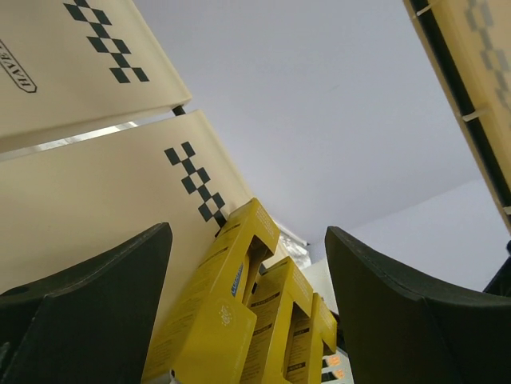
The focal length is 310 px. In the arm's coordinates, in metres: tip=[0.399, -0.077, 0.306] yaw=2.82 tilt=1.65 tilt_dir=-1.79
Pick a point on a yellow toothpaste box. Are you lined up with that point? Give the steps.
Yellow toothpaste box: pixel (210, 324)
Where the gripper would land, going straight down: (158, 277)
Error right in the picture ≈ 0.015 m
Error up in the picture ≈ -0.029 m
Picture right, in the arm's axes = (cos(yaw), sin(yaw)) = (cos(2.82), sin(2.82)) = (-0.949, 0.316)
Picture up, in the arm's axes = (-sin(yaw), cos(yaw)) = (-0.316, -0.949)
Move = error right × picture right + error up × picture up = 0.015 × (-0.949, 0.316) + (-0.029) × (-0.316, -0.949) = (-0.005, 0.032) m
New position = tip + move = (0.399, -0.077) + (-0.005, 0.032) = (0.394, -0.045) m
Length of the move = √((-0.005)² + 0.032²) = 0.032 m
Lined up (within 0.02 m)? 0.032 ≥ 0.02, so no
